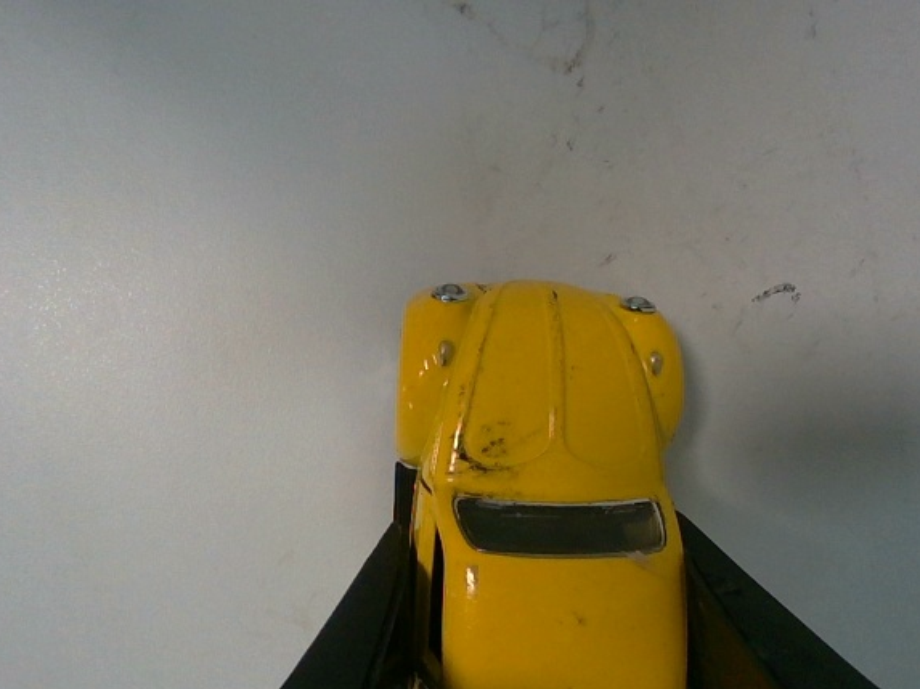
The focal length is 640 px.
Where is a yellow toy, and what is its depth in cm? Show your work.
Location: (541, 389)
Edges: (411, 527), (677, 524)
Size in the image = sqrt((677 - 411)^2 + (527 - 524)^2) = 266 px
Real size ≈ 3.5 cm
Depth = focal length * real size / size in the image = 640 * 3.5 / 266 = 8.4 cm
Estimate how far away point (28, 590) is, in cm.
11.4
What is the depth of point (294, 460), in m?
0.115
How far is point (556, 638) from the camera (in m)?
0.076
